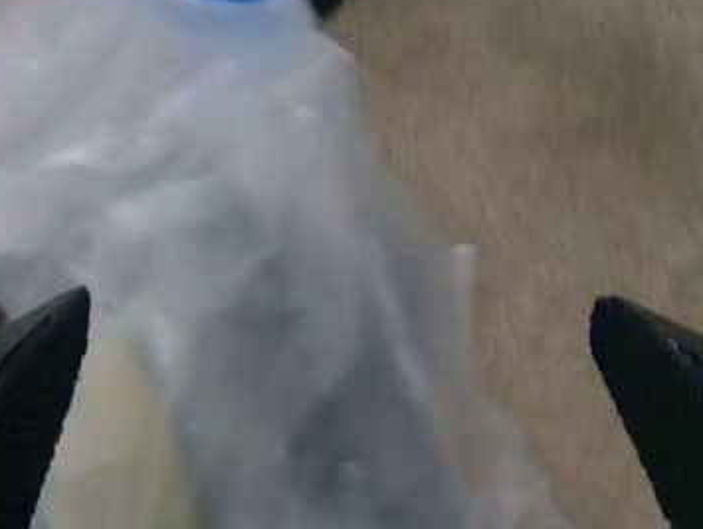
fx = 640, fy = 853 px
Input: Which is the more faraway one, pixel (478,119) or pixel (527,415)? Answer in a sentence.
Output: In this photo, of pixel (478,119) and pixel (527,415), the more distant one is pixel (478,119).
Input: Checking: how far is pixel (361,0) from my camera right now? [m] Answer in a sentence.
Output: From the lens, pixel (361,0) is about 0.609 metres away.
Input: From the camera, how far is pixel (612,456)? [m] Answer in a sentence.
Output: The z-distance from the camera to pixel (612,456) is 0.481 metres.
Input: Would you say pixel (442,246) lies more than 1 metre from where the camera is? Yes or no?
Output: no
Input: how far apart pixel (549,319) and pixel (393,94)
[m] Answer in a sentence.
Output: Going straight from pixel (549,319) to pixel (393,94) covers 0.197 metres.
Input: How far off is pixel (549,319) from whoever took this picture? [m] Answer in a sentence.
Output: The estimated depth of pixel (549,319) from the camera is 0.512 metres.
